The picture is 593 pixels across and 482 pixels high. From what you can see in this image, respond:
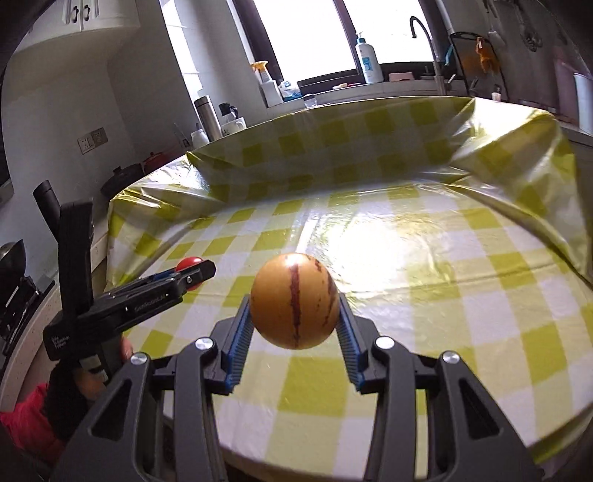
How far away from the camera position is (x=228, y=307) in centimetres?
27.4

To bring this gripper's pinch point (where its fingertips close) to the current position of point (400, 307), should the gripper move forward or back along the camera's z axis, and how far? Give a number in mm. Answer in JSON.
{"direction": "forward", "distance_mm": 75}

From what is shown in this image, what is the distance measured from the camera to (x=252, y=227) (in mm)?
434

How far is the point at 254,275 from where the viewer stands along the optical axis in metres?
0.31

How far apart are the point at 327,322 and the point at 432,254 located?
20.9cm

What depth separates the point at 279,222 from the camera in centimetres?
41.7

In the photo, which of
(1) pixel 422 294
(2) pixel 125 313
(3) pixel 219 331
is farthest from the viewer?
(1) pixel 422 294

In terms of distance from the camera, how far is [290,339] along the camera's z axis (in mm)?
99

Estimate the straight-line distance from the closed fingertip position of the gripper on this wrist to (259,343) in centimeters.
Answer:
11.8

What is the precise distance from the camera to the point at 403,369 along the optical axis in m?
0.06

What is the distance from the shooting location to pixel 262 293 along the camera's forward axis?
0.10m

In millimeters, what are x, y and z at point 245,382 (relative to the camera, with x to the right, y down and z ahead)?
(-47, 130, 184)

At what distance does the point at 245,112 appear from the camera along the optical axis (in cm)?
105.2

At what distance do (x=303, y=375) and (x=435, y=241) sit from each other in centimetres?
22.6

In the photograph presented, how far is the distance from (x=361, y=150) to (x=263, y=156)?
9.89 inches

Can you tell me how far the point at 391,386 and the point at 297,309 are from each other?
0.05 metres

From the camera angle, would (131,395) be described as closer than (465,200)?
Yes

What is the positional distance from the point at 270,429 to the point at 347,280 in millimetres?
178

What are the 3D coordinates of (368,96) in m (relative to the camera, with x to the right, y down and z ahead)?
(0.348, -0.700, 0.871)

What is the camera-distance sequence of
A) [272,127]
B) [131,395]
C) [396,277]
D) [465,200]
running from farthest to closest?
[272,127]
[465,200]
[396,277]
[131,395]

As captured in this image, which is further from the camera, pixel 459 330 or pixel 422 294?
pixel 422 294

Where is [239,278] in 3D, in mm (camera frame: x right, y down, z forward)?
(-79, 49, 315)

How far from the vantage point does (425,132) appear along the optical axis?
408mm

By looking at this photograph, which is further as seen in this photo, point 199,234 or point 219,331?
point 199,234

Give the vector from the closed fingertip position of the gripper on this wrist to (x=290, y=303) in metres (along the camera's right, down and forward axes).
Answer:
(-0.003, -0.011, -0.033)

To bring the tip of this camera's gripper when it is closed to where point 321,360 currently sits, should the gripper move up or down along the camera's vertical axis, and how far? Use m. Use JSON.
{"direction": "down", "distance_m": 0.068}

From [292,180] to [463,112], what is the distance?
1.523 ft
